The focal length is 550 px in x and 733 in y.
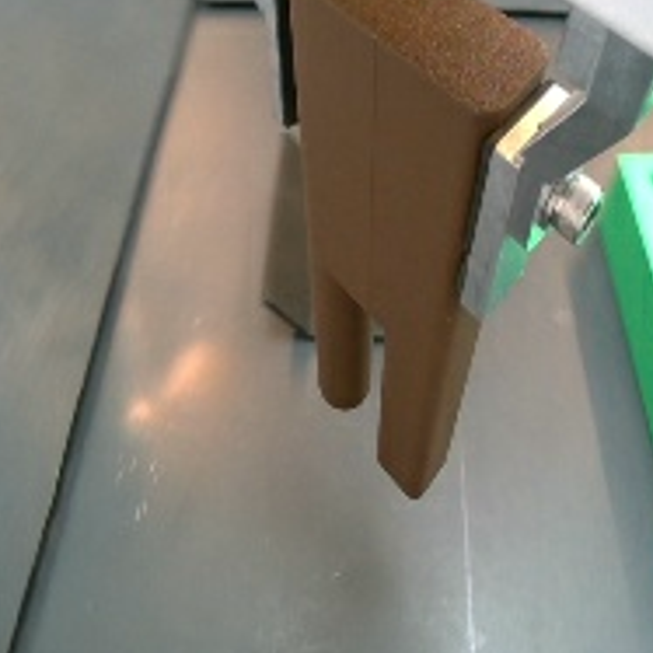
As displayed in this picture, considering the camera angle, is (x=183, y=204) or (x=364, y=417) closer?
(x=364, y=417)

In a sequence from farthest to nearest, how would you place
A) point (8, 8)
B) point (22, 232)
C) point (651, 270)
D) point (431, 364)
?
point (8, 8)
point (22, 232)
point (651, 270)
point (431, 364)

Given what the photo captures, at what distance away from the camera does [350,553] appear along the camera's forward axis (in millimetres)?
323

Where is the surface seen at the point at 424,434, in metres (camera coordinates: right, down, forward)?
(0.034, 0.028, 0.188)

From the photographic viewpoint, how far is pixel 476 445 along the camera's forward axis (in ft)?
1.131

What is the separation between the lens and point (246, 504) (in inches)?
13.35

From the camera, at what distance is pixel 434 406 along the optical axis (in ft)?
0.584

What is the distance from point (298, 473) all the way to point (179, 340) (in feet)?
0.374

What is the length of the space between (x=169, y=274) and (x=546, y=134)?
0.354 meters

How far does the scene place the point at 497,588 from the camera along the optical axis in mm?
310

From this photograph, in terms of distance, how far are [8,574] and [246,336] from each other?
6.73 inches

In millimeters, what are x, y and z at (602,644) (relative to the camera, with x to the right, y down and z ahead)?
(150, 129, 294)

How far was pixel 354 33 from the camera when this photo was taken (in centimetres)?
12.0

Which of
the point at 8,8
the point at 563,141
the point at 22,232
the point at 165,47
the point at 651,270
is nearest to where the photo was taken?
the point at 563,141

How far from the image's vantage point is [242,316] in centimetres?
39.5

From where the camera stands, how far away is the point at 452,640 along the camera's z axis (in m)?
0.300

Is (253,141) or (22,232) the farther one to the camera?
(253,141)

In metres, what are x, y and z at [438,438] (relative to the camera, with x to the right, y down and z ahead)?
(0.041, 0.030, 0.198)

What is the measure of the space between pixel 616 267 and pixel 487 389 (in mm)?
121

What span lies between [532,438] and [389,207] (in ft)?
0.792

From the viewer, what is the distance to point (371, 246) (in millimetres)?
162

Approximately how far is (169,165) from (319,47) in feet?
1.170

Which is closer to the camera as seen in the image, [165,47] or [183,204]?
[183,204]
